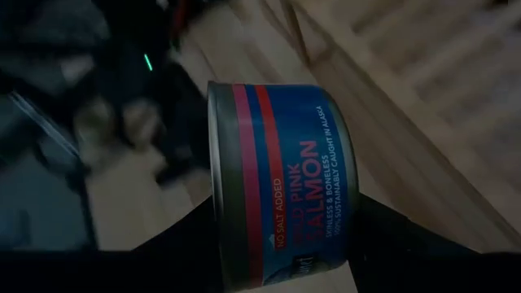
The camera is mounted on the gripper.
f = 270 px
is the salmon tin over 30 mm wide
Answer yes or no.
Yes
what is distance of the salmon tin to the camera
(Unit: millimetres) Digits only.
76
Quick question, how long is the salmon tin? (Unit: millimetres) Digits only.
65
